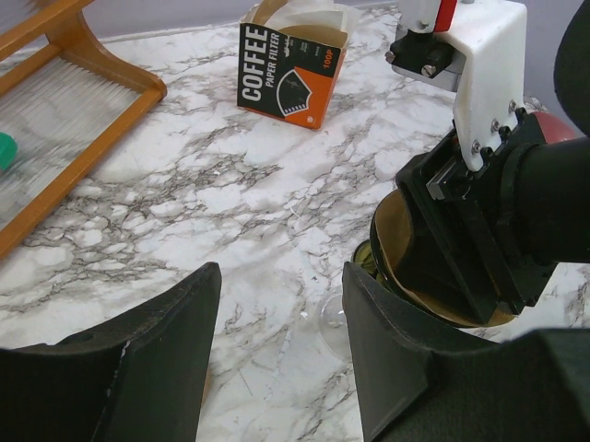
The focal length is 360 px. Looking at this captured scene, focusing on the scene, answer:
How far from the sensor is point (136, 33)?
23.85 inches

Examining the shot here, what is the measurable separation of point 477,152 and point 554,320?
424mm

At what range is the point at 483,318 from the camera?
0.645ft

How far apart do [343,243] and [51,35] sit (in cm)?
51.2

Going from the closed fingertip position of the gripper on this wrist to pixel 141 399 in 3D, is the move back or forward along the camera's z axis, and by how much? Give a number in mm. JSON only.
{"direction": "back", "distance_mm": 75}

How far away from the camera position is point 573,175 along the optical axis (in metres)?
0.147

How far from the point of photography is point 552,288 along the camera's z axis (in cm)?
49.2

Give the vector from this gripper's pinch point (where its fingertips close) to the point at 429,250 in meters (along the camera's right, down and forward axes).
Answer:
(0.079, -0.005, 0.050)

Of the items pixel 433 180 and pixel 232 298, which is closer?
pixel 433 180

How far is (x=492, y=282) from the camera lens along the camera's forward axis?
191 mm

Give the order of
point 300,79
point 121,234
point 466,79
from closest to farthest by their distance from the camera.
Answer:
point 466,79
point 121,234
point 300,79

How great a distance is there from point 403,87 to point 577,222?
56.9 centimetres

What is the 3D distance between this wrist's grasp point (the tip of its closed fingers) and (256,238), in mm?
308

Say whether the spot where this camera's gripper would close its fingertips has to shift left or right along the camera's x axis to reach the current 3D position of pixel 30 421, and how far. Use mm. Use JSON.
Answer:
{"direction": "left", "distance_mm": 29}

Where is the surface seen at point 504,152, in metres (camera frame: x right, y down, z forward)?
(0.100, -0.035, 0.173)

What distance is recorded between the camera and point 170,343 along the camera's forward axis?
0.090m

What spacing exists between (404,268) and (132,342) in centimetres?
17.0

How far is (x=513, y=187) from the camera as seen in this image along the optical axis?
165 mm

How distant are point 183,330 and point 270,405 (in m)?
0.306

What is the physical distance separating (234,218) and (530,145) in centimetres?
34.8

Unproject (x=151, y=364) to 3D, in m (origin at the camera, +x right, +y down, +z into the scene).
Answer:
(-0.032, 0.030, 0.079)

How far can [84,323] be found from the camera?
37.2cm

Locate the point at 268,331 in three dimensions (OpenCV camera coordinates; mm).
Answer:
(-33, 118, 400)

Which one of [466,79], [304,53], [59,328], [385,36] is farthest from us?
[385,36]

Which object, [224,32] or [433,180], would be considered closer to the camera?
[433,180]

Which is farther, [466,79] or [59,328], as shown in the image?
[59,328]

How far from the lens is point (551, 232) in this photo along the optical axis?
15.6cm
